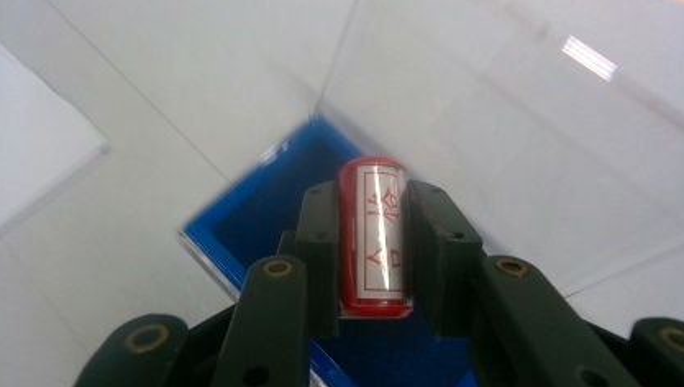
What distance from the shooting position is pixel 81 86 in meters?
0.192

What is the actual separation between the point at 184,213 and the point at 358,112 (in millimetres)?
104

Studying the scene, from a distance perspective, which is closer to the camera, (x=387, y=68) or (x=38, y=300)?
(x=38, y=300)

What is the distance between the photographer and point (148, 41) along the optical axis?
204 mm

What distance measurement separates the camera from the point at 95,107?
0.615ft

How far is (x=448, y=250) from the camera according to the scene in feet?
0.237

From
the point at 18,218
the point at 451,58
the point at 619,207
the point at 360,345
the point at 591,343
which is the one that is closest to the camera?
the point at 591,343

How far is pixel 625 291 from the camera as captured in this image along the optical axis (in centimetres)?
17.3

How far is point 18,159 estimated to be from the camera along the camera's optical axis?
0.569ft

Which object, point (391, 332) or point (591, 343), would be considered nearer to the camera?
point (591, 343)

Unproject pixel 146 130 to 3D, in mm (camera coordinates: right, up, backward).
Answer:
(-102, 33, -185)

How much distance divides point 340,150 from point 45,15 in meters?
0.196

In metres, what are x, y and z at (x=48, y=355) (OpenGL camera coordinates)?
(-0.122, -0.067, -0.147)

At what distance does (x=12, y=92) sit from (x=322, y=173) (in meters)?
0.172

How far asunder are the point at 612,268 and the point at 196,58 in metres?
0.248

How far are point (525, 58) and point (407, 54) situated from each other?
0.243 feet

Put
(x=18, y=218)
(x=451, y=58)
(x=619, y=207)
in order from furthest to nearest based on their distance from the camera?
(x=451, y=58)
(x=619, y=207)
(x=18, y=218)

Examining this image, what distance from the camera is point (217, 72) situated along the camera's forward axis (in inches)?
7.88

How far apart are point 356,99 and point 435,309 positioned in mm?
147

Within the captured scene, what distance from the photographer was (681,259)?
0.181 metres

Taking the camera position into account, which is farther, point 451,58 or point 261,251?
point 451,58

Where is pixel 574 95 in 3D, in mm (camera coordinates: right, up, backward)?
(138, 58, -211)

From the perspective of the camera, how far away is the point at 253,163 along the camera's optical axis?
182mm
